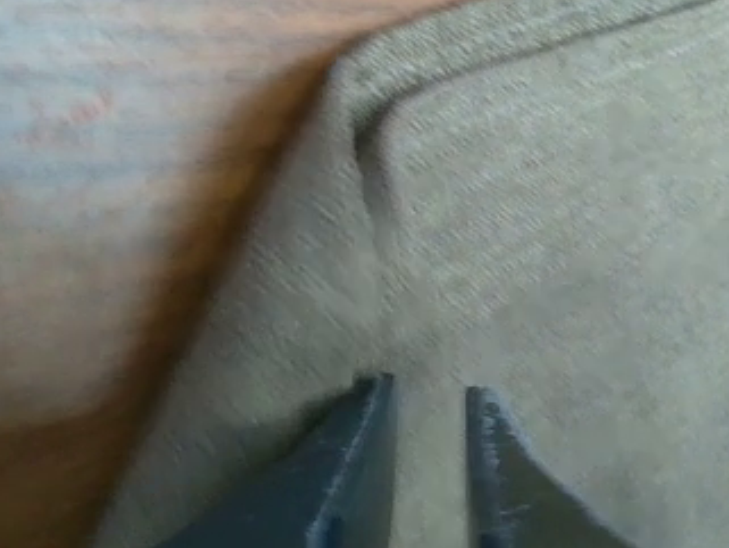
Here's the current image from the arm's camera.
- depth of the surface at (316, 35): 5.5 in.
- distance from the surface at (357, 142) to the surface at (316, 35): 0.7 in.
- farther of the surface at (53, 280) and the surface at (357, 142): The surface at (357, 142).
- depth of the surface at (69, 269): 4.8 in.
